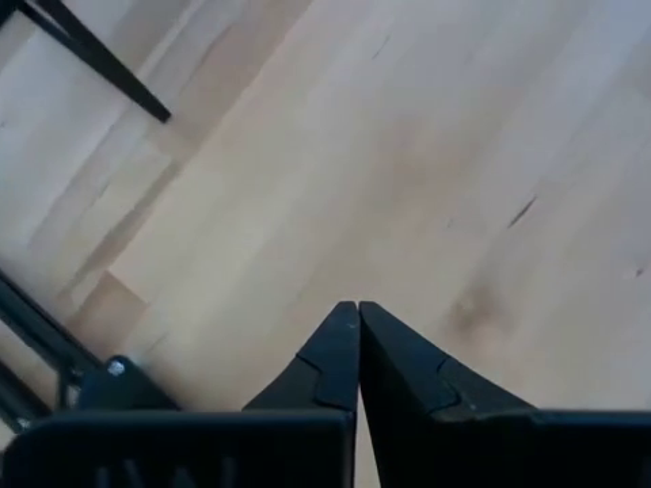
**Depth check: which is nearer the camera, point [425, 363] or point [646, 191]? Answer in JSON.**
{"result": "point [425, 363]"}

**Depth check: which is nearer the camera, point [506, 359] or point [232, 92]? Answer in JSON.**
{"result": "point [506, 359]"}

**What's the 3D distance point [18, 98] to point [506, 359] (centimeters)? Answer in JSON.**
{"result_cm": 47.2}

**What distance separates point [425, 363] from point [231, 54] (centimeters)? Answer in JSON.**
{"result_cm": 36.9}

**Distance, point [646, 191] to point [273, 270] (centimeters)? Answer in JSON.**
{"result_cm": 28.1}

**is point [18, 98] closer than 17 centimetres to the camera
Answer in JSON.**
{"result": false}

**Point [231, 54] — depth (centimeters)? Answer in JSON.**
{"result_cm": 37.7}

